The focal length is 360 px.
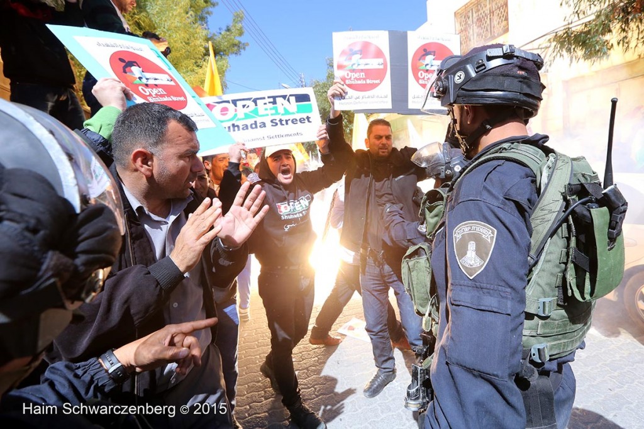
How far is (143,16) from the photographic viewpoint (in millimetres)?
8258

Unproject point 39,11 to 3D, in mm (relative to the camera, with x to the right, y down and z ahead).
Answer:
(-1912, -1375, 2461)

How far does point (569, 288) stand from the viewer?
4.44 ft

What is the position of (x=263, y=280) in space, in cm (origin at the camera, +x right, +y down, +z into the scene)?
(-51, 58, 317)

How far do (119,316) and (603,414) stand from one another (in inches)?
139

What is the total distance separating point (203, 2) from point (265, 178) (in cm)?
1332

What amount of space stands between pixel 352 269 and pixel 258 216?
215cm

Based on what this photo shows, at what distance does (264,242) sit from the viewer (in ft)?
10.3

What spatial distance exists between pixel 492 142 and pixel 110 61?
2.19 meters

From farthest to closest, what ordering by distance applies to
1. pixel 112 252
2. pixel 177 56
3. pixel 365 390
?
pixel 177 56, pixel 365 390, pixel 112 252

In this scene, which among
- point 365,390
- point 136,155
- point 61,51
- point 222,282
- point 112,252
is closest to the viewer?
point 112,252

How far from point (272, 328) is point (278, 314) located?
5.1 inches

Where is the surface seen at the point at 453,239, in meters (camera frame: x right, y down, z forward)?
(0.47, 0.09, 1.31)

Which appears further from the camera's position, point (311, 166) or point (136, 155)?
point (311, 166)

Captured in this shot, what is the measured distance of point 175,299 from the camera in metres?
1.70

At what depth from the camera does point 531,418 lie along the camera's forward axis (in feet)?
4.65

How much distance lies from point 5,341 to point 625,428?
3721mm

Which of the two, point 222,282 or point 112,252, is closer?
point 112,252

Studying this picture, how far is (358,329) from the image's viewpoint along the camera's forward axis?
469 centimetres

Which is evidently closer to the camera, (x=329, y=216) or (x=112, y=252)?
(x=112, y=252)

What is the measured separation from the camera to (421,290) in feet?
5.80

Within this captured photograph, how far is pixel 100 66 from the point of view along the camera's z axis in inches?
83.5

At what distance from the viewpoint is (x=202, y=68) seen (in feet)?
37.3
